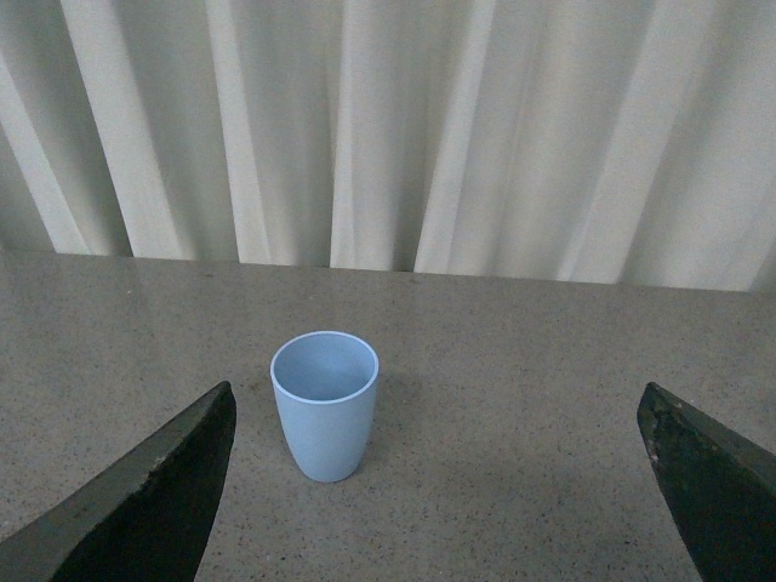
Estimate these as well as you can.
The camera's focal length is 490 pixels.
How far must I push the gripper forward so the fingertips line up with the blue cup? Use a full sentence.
Ignoring sideways offset, the blue cup is ahead of the fingertips along the gripper's pointing direction by 23.9 cm.

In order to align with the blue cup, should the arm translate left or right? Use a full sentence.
Relative to the gripper, the blue cup is on the left.

